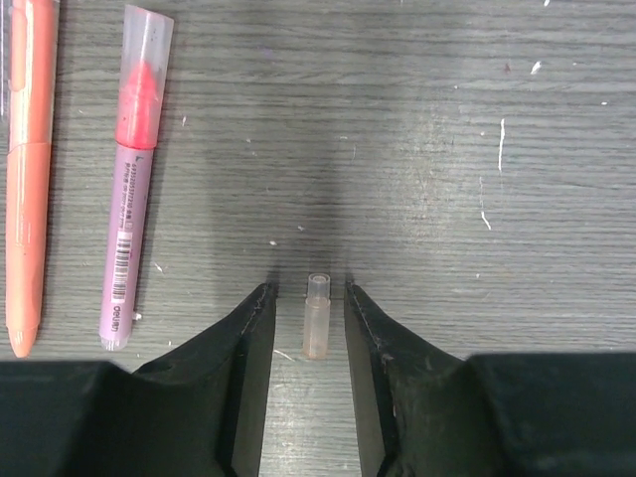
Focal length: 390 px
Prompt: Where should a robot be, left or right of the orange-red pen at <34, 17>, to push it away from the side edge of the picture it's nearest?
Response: left

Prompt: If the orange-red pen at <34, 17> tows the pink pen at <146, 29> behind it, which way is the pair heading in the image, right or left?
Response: left

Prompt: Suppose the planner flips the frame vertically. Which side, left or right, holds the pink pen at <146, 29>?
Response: left

